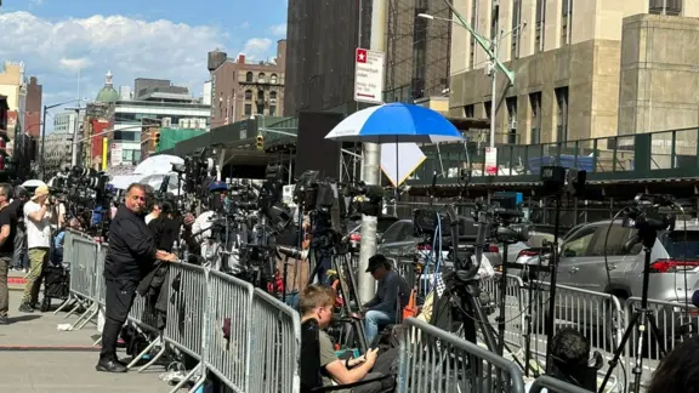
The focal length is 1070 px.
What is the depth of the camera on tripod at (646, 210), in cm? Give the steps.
Edge pixels: (623, 215), (675, 215)
Real span ≈ 37.4 cm
Span in the image = 675 − 623 = 52 px
Depth = focal length × real span / span in the image = 1070 × 37.4 / 52 = 769.6 cm
